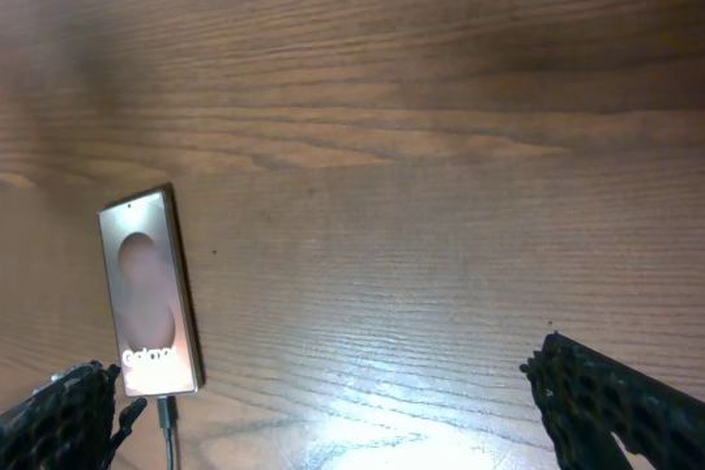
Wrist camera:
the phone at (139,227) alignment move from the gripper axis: 141 mm to the left, then 69 mm down
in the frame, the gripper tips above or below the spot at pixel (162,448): above
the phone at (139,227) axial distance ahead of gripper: 246 mm
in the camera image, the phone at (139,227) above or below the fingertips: above
